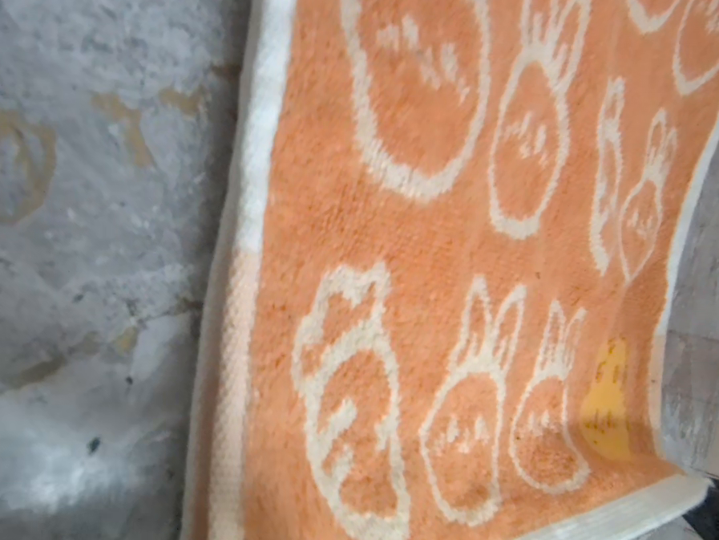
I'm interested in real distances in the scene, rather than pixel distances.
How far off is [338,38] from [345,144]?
0.057 ft

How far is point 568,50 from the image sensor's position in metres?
0.174

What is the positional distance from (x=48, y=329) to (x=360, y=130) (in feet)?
0.225

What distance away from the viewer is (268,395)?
0.327 ft

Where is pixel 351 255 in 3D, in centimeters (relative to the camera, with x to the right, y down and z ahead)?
(-0.3, -0.2, 11.5)

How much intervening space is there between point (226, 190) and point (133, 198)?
0.060ft

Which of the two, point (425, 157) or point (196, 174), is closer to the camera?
point (196, 174)

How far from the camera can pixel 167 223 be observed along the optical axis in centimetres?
8.5

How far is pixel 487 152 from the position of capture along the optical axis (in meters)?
0.149

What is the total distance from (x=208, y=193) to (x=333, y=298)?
3.4cm

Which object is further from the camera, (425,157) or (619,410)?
(619,410)

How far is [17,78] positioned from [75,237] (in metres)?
0.021

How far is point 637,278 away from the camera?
253 millimetres

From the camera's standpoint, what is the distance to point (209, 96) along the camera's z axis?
0.089 meters

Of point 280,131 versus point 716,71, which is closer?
point 280,131

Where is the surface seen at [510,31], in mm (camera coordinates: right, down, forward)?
(34, -53, 149)

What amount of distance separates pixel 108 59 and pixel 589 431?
0.221 m

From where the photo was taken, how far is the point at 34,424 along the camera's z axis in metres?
0.071

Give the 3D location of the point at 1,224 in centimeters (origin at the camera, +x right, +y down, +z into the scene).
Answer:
(-4.8, -0.6, 6.5)

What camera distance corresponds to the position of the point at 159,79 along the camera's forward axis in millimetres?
82

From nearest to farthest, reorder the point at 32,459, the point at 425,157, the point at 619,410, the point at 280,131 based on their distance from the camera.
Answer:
the point at 32,459
the point at 280,131
the point at 425,157
the point at 619,410

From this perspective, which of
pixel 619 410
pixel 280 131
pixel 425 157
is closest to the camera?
pixel 280 131

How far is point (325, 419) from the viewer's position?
11.4cm
